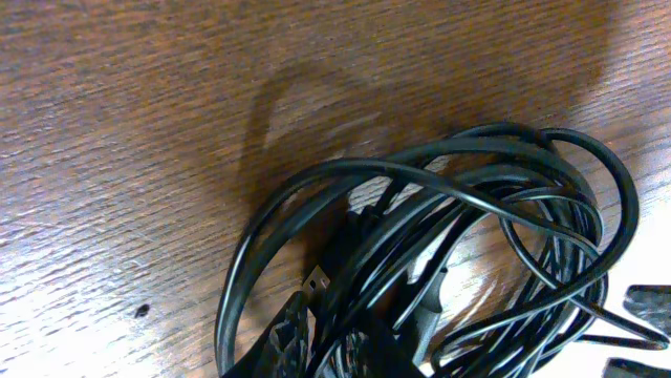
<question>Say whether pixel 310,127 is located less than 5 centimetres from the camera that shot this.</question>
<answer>no</answer>
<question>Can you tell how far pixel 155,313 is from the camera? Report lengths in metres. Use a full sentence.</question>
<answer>The camera is separated from pixel 155,313 by 0.088 metres.</answer>
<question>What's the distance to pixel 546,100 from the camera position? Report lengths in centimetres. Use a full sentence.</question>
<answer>From the viewpoint of this photo, pixel 546,100 is 10.5 centimetres away.</answer>
